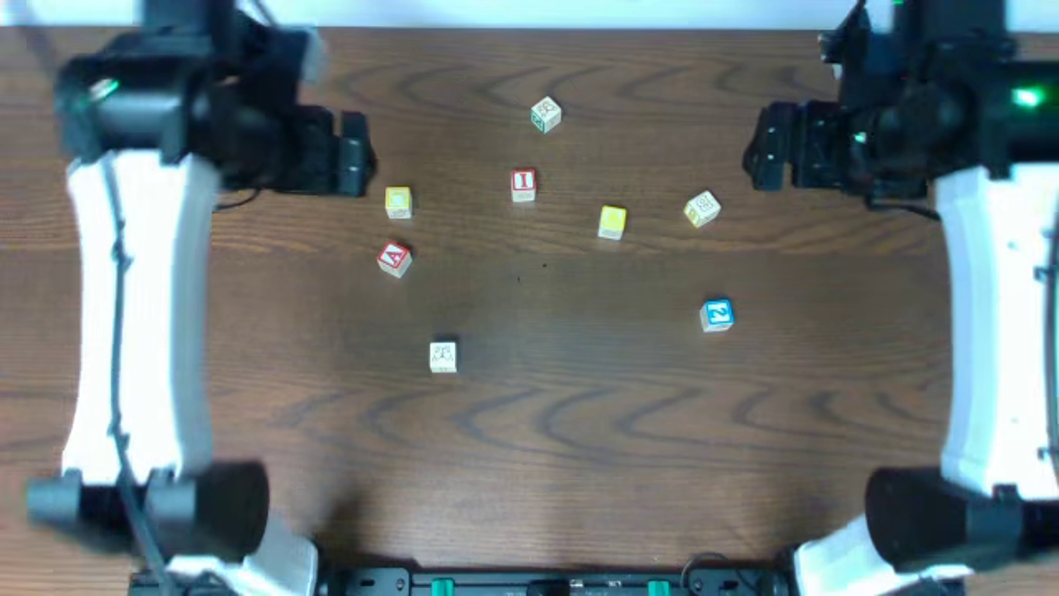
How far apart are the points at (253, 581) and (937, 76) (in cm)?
56.9
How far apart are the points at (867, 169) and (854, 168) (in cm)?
1.3
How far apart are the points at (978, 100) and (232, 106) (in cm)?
42.7
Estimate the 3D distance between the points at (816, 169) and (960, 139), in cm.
16.4
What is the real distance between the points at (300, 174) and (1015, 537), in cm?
52.1
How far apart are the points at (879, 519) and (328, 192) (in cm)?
46.2
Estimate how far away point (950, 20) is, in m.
0.456
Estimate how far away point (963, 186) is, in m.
0.417
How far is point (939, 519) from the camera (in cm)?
42.4
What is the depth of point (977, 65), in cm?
40.9
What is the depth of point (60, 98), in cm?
42.1
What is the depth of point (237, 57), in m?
0.505
